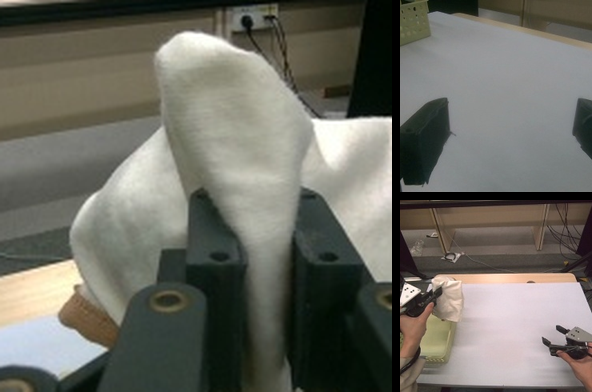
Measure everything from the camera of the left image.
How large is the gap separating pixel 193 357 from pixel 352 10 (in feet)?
6.413

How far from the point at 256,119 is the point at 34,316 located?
1.326 feet

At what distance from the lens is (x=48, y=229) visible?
175.2 cm

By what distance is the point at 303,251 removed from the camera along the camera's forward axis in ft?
0.264

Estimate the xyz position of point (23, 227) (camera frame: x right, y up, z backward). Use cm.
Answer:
(-61.7, -11.2, -176.8)

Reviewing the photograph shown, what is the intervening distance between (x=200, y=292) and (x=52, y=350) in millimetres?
352

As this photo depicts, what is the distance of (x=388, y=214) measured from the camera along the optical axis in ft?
0.440

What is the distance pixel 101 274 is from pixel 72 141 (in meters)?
2.328

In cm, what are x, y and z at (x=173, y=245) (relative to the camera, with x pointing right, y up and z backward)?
(-0.5, -1.2, -12.0)

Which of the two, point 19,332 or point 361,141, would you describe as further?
point 19,332

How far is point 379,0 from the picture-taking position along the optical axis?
134.5cm

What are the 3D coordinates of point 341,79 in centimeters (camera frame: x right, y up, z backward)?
(58.7, 46.8, -192.8)

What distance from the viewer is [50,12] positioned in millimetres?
1373

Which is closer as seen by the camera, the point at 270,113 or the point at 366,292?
the point at 366,292

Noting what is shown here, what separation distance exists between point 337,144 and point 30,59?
59.64 inches

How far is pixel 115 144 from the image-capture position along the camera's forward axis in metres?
2.360

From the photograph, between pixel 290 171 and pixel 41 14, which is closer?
pixel 290 171

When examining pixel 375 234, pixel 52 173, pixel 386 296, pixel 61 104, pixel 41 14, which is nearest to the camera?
pixel 386 296

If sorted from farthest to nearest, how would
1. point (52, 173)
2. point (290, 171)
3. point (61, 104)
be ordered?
point (52, 173)
point (61, 104)
point (290, 171)

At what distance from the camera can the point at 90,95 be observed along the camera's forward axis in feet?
5.321

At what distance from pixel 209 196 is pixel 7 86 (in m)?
1.561

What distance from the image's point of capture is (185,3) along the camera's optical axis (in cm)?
149.6

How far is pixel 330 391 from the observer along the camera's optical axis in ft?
0.272
